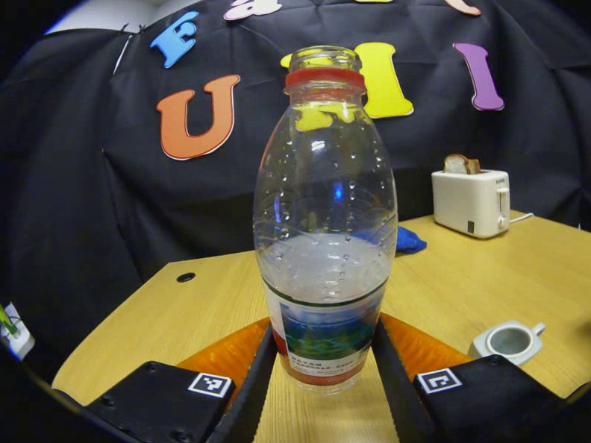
How far back from the lens is the surface at (342, 183)? Round it.
Answer: 8 centimeters.
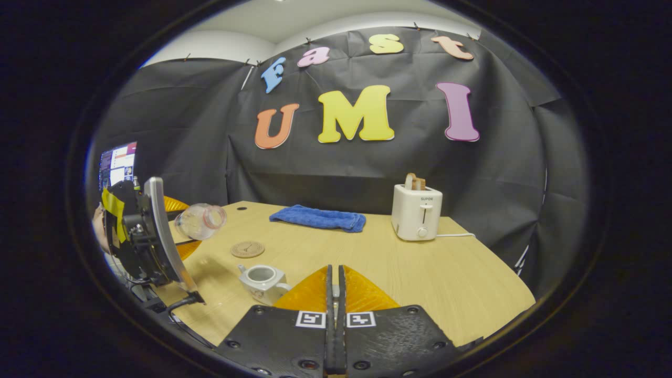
How far back from the lens is the surface at (402, 233)? Round it.
Answer: 44 centimeters.
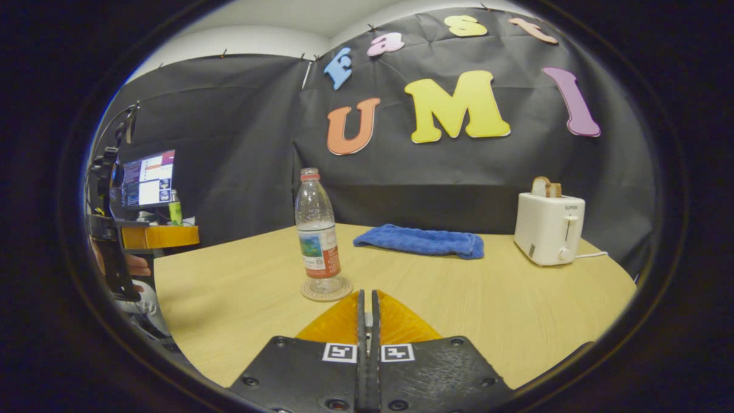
How far back from the lens is the surface at (256, 135)? Round it.
Answer: 106 centimeters.
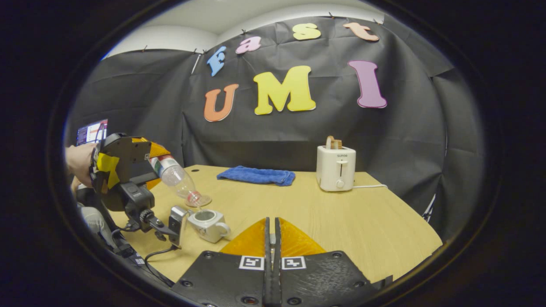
How far back from the lens is the surface at (161, 89)? Round it.
Answer: 96 centimeters.
